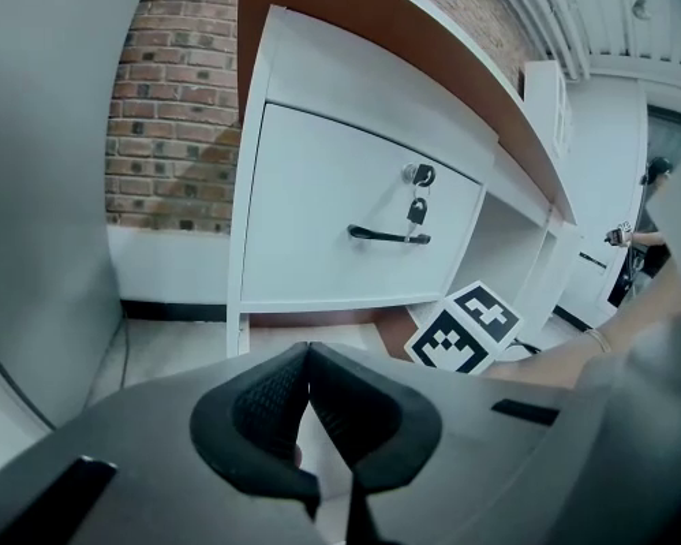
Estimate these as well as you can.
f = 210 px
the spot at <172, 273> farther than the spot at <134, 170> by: 17.8 cm.
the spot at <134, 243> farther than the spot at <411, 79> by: 33.6 cm.
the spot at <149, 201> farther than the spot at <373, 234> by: 27.1 cm.
